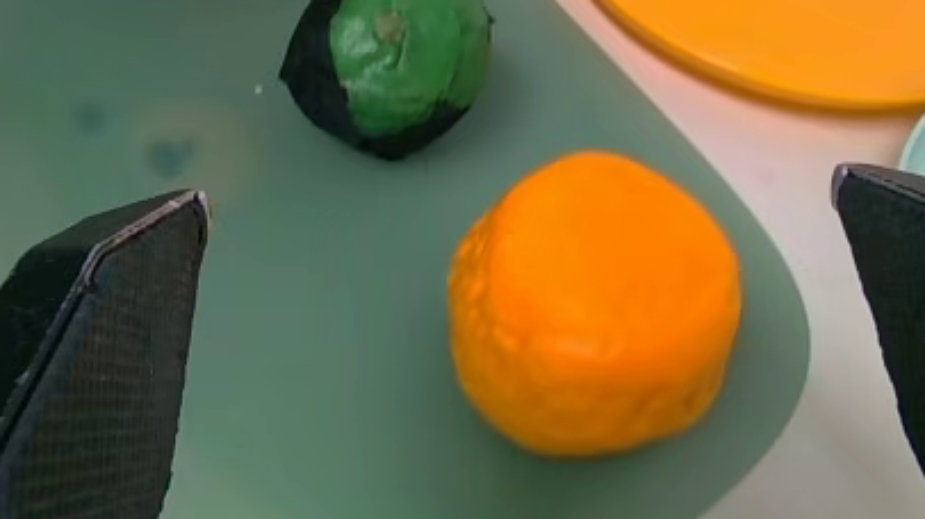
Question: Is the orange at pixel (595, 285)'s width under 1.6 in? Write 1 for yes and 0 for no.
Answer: 0

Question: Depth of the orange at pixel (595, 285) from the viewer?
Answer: 0.203 m

